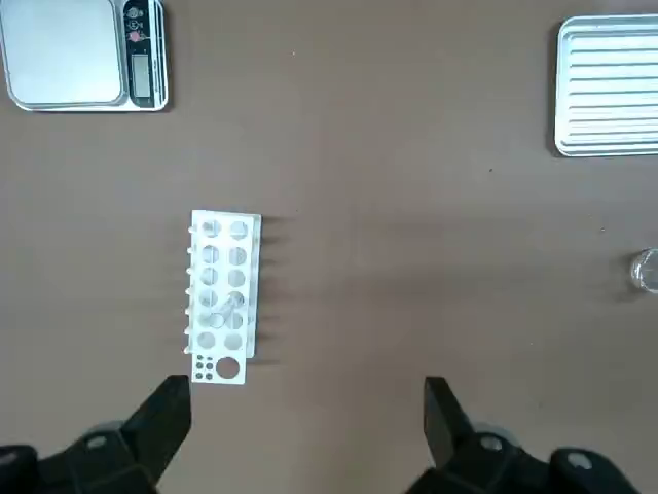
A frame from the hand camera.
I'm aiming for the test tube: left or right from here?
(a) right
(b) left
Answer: b
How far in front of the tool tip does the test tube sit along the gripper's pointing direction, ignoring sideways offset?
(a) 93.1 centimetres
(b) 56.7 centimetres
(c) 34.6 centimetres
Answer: c
